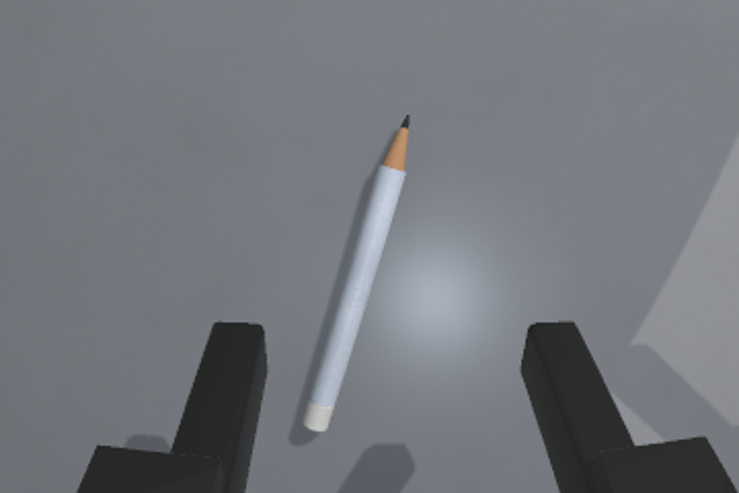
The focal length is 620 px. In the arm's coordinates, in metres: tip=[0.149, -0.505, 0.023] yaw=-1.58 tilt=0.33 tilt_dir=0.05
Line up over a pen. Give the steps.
Pen: pixel (358, 284)
Spot straight below the gripper: (390, 304)
Error right in the image ≈ -0.010 m
Error up in the image ≈ 0.009 m
Image right, in the arm's axes = (cos(yaw), sin(yaw)) = (cos(-1.58), sin(-1.58)) = (-0.009, -1.000)
Image up, in the arm's axes = (-sin(yaw), cos(yaw)) = (1.000, -0.009)
Move = error right · image right + error up · image up = -0.010 · (-0.009, -1.000) + 0.009 · (1.000, -0.009) = (0.009, 0.010) m
New position = tip + move = (0.149, -0.505) + (0.009, 0.010) = (0.158, -0.495) m
Length of the move = √(0.009² + 0.010²) = 0.013 m
Lined up already (within 0.02 m)? 0.013 < 0.02, so yes
